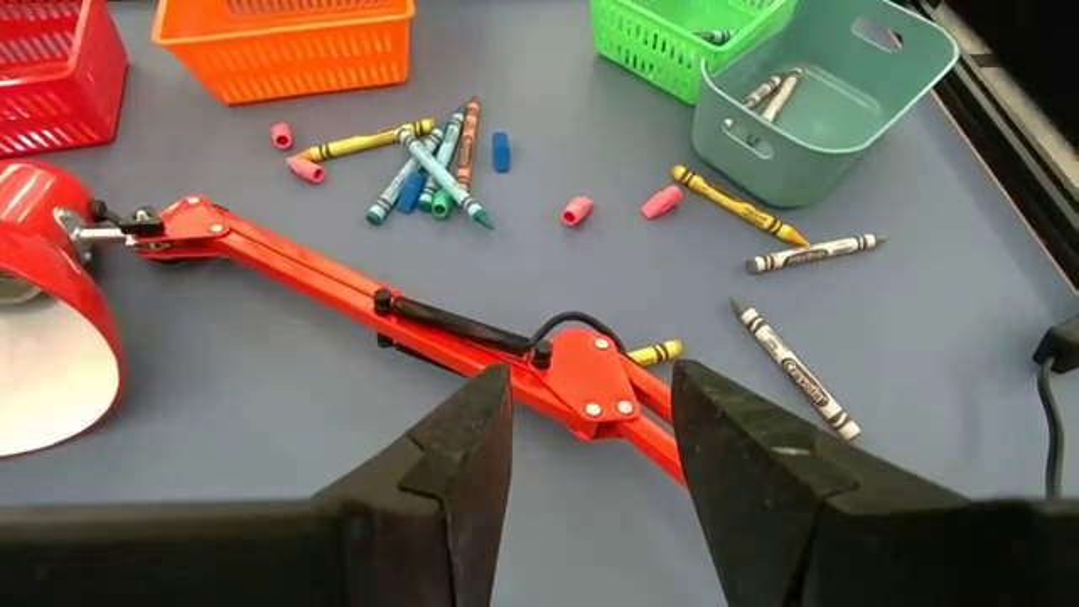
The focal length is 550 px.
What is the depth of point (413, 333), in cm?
24.8
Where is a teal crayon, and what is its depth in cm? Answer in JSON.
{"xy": [407, 137], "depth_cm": 33.9}
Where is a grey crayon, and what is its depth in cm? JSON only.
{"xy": [796, 370], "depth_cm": 27.6}
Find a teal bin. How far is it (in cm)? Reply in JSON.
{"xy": [874, 53], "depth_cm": 36.6}
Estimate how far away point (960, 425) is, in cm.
26.8
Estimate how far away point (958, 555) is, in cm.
4.1
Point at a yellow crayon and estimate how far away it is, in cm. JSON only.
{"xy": [739, 208], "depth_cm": 32.7}
